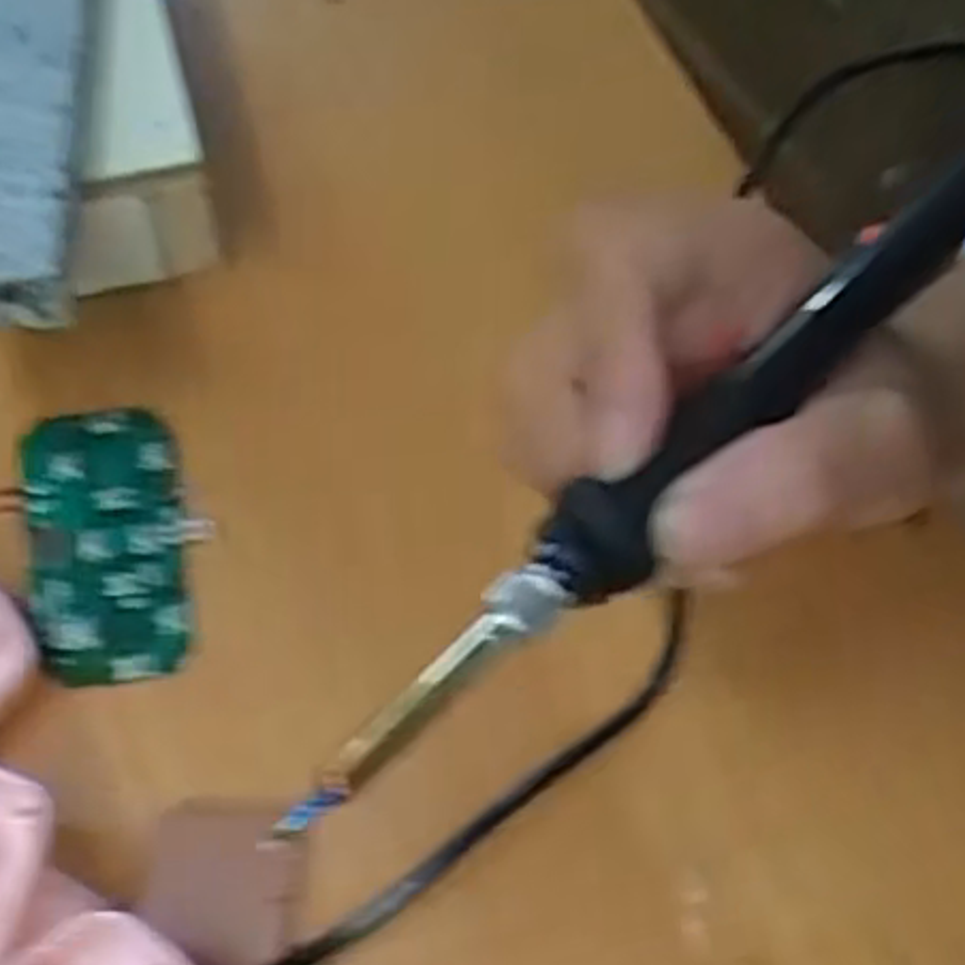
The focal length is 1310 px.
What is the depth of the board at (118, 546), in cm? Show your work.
Endpoints: (104, 409), (122, 684)
Real size ≈ 7.1 cm
Apparent size = √((122 - 104)² + (684 - 409)²) = 276 px
Depth = focal length · real size / apparent size = 1310 · 7.1 / 276 = 33.7 cm
